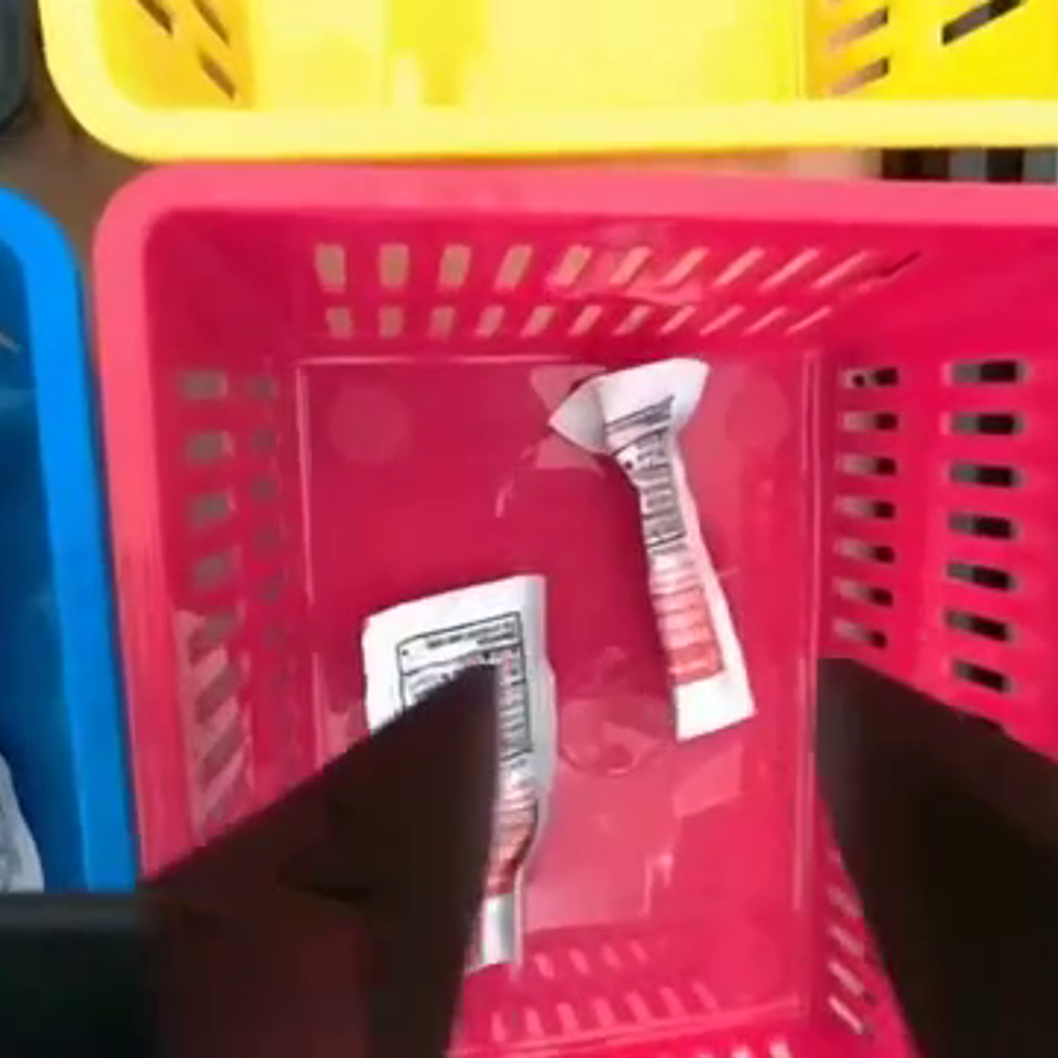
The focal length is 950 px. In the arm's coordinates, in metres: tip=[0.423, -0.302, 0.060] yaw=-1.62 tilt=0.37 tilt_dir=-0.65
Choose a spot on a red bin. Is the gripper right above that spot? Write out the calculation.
Red bin: pixel (148, 530)
Where the gripper would land: (559, 629)
Error right in the picture ≈ -0.053 m
Error up in the picture ≈ 0.019 m
Picture right, in the arm's axes = (cos(yaw), sin(yaw)) = (cos(-1.62), sin(-1.62)) = (-0.049, -0.999)
Picture up, in the arm's axes = (-sin(yaw), cos(yaw)) = (0.999, -0.049)
Move = error right * picture right + error up * picture up = -0.053 * (-0.049, -0.999) + 0.019 * (0.999, -0.049) = (0.022, 0.052) m
New position = tip + move = (0.423, -0.302) + (0.022, 0.052) = (0.445, -0.250) m
Distance to move = sqrt(0.022^2 + 0.052^2) = 0.056 m
Lined up (within 0.02 m)? 0.056 >= 0.02, so no
